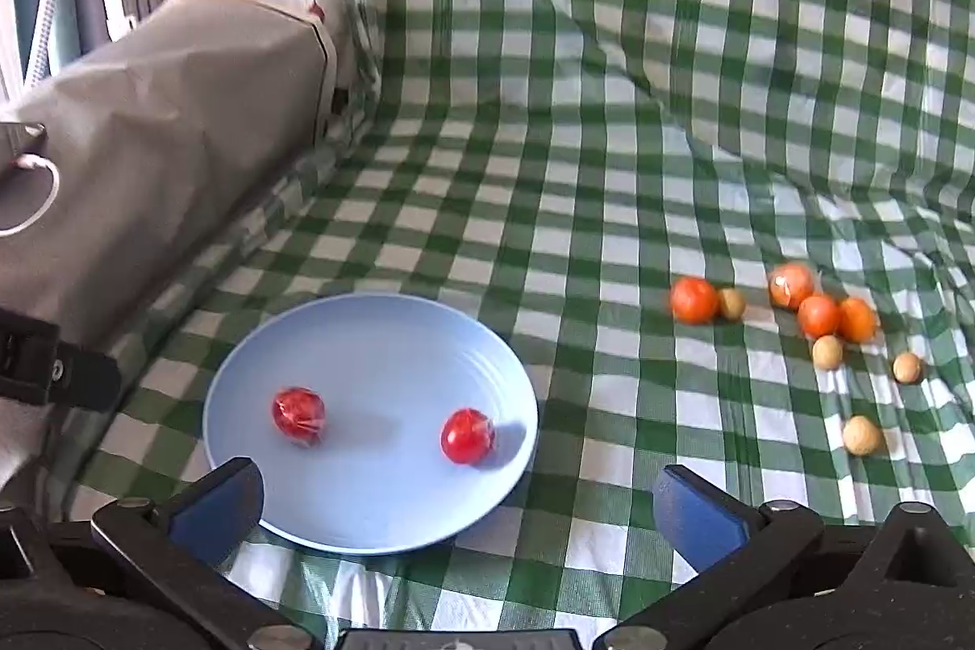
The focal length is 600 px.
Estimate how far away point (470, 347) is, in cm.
39.4
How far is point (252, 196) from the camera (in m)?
0.51
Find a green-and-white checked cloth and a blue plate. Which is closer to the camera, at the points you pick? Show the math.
Green-and-white checked cloth: at (651, 40), depth ≈ 59.7 cm
Blue plate: at (391, 364), depth ≈ 39.1 cm
Compare the depths: 39.1 < 59.7
Closer: blue plate
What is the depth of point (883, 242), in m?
0.49
